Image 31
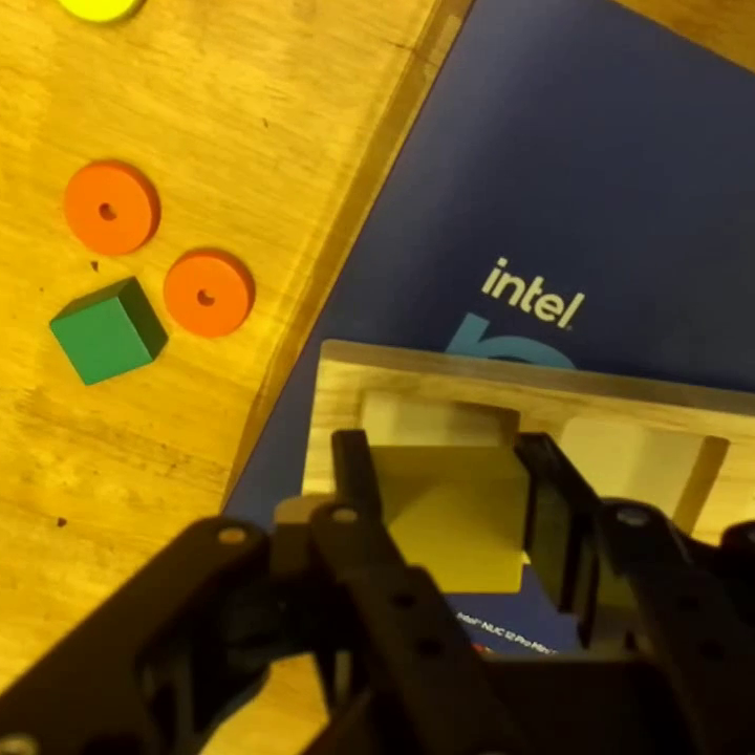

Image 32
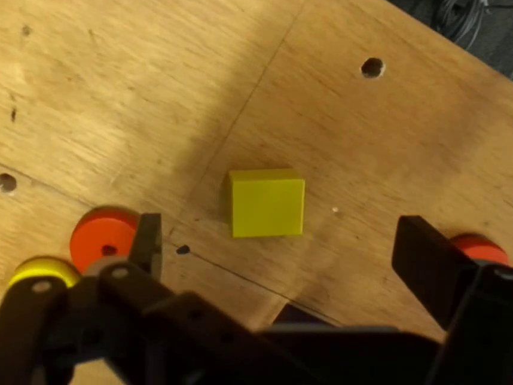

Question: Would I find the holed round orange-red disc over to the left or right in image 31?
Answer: Left

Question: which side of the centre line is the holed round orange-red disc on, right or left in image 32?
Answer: Left

